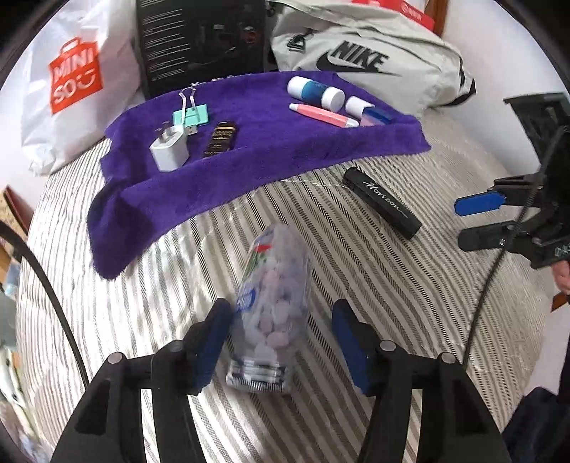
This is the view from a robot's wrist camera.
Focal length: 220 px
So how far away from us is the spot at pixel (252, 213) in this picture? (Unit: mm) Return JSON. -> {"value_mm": 160}
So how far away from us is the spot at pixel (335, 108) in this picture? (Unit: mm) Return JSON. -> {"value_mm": 243}
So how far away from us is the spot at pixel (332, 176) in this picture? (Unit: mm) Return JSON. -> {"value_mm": 186}
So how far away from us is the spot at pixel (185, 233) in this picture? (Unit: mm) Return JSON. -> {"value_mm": 148}
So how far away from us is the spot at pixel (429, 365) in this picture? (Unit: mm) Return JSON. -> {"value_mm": 62}
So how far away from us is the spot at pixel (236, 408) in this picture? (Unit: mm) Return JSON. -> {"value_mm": 93}
